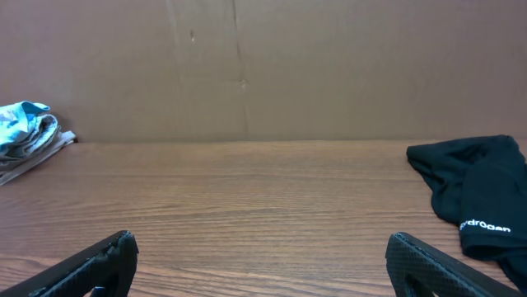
Looking at the image, does the black fabric at <471, 168> sit to the right of the end effector?
[A] No [B] Yes
[B] Yes
